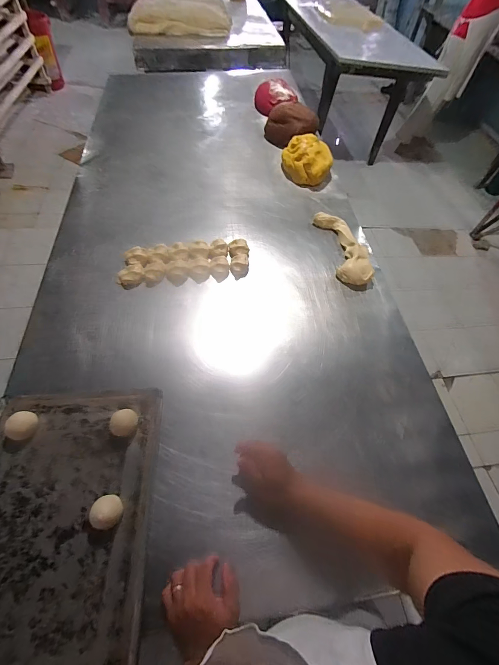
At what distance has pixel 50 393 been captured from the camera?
0.631 m

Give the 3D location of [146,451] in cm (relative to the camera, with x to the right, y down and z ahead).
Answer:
(-20.2, 23.5, 58.1)

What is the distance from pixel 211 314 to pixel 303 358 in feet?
0.872

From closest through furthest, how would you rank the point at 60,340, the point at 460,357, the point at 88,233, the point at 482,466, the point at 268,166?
the point at 60,340
the point at 88,233
the point at 268,166
the point at 482,466
the point at 460,357

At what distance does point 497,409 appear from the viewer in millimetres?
1535

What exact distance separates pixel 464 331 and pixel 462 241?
3.161ft

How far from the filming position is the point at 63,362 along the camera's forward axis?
678 mm

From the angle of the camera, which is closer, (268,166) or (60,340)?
(60,340)

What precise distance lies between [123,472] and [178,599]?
221 millimetres

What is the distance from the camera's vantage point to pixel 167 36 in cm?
184.3

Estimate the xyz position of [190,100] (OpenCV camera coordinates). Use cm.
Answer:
(-28.7, -112.5, 143.2)

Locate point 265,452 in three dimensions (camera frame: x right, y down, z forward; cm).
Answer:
(3.0, 22.0, 54.2)

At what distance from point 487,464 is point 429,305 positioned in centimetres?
92.8

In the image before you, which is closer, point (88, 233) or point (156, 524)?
point (156, 524)

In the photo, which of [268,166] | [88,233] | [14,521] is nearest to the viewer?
[14,521]

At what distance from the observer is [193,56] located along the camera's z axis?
195.8 centimetres

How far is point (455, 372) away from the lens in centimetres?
170.0

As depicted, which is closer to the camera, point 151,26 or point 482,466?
point 482,466

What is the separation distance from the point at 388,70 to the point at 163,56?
1.531 m

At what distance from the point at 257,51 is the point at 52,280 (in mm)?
2128

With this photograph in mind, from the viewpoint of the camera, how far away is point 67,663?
0.427 meters

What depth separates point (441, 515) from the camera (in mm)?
539

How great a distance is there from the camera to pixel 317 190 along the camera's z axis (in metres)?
1.084
